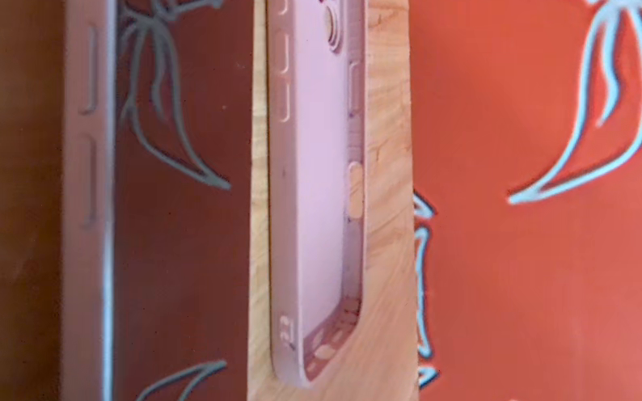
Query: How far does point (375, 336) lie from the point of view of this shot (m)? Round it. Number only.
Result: 0.31
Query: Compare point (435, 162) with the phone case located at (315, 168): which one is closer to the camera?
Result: phone case located at (315, 168)
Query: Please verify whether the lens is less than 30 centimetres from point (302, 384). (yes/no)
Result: yes
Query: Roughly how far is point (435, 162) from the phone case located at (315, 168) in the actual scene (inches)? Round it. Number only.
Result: 12
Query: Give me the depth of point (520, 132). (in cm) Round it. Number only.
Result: 45
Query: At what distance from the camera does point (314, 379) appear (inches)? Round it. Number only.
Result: 7
